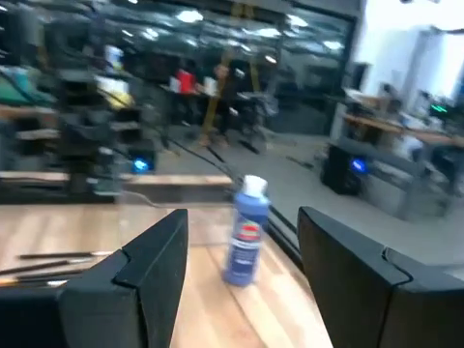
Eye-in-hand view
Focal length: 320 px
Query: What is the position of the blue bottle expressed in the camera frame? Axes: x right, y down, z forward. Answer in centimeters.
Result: (4.5, 4.4, 43.1)
